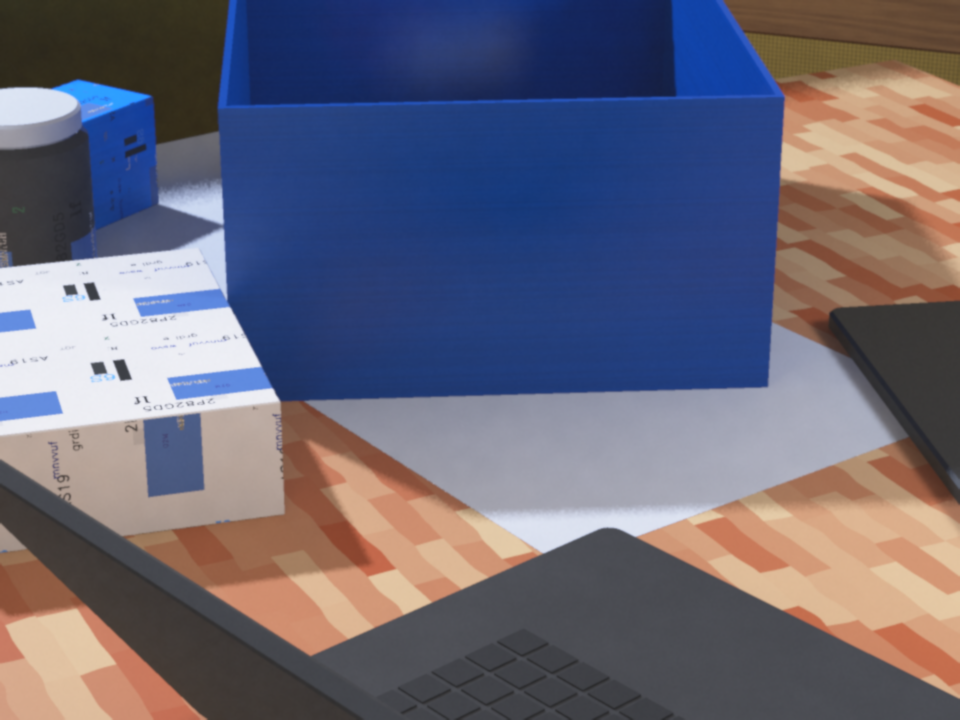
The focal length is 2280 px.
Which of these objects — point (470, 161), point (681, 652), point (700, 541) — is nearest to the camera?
point (681, 652)

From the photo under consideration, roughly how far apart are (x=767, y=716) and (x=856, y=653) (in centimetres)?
6.7

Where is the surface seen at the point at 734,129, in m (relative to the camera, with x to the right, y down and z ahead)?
(0.136, -0.123, 1.220)

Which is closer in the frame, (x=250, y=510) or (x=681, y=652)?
(x=681, y=652)

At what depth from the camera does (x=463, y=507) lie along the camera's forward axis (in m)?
1.151

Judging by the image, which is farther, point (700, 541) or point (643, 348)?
point (643, 348)

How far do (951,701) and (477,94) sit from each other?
0.758 metres

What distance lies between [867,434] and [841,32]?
1862 mm

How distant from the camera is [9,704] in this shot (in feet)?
3.226

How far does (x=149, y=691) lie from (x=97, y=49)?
3.299 ft

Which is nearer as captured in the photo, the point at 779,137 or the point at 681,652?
the point at 681,652

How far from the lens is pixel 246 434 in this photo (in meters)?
1.119

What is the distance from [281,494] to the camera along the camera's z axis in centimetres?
113.8

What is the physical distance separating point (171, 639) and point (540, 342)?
0.503 meters

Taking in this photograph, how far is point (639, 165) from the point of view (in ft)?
4.017

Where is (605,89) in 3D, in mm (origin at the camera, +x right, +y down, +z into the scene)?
(89, -192, 1620)

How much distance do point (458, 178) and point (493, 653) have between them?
317mm

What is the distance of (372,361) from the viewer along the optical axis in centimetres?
126.0

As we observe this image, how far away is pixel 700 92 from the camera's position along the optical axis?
1.460m

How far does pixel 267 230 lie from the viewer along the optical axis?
1224 mm

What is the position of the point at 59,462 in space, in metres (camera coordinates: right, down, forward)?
(-0.202, 0.049, 1.096)

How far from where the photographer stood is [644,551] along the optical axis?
3.555 ft

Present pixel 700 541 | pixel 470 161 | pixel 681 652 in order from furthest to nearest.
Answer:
pixel 470 161 > pixel 700 541 > pixel 681 652
